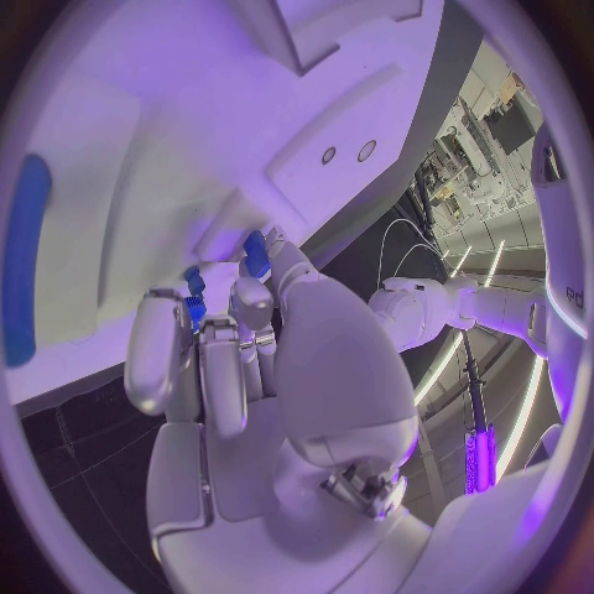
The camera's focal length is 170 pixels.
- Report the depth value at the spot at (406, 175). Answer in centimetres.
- 29.2 cm
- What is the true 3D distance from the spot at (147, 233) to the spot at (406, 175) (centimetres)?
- 45.6 cm
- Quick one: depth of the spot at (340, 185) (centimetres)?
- 15.2 cm
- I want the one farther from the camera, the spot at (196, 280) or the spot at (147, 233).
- the spot at (196, 280)
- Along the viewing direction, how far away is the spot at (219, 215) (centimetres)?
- 9.6 cm
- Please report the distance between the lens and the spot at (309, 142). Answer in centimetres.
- 8.4 cm
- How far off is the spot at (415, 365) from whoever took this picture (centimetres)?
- 103.3 cm
